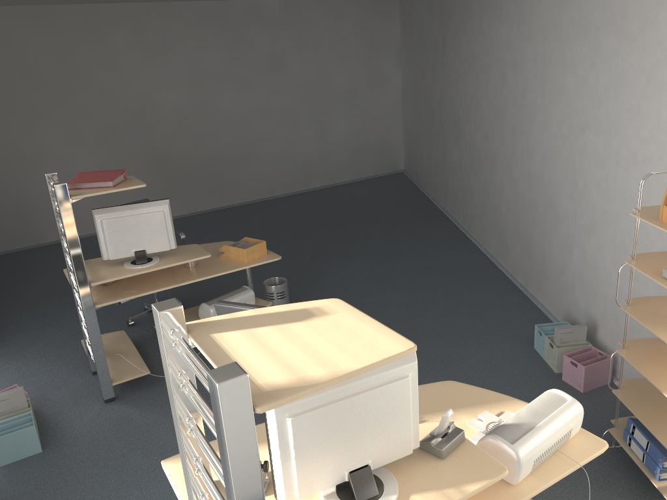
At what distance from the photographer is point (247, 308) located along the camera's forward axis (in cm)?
287

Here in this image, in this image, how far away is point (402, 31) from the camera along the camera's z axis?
9709mm

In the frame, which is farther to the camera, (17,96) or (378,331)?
(17,96)

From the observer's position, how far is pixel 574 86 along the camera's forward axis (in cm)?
407

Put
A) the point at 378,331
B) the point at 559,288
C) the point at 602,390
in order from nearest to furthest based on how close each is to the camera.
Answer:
the point at 378,331 < the point at 602,390 < the point at 559,288

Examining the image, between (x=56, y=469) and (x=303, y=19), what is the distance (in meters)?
7.47

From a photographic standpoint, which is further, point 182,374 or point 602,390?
point 602,390

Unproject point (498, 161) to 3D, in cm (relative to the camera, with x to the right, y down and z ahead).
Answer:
(163, -88, 571)

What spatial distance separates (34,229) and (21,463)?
4959mm

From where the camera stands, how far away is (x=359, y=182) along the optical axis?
33.0 ft

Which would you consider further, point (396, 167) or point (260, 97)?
point (396, 167)

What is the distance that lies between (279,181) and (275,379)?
8173 millimetres

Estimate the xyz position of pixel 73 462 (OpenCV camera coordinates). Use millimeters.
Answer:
(-1556, 1275, 3462)

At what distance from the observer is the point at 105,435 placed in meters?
3.69

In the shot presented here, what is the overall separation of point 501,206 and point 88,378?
4044 millimetres

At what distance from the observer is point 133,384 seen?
4.26 metres

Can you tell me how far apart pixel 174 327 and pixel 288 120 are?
792 cm

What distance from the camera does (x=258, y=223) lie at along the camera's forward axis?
807 centimetres

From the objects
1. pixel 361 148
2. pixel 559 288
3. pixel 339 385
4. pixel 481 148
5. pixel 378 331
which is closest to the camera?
pixel 378 331

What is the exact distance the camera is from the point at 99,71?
764 cm

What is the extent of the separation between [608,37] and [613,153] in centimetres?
72

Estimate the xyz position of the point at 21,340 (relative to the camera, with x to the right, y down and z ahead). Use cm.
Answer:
(-275, 80, 509)

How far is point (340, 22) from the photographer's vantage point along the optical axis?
9295mm
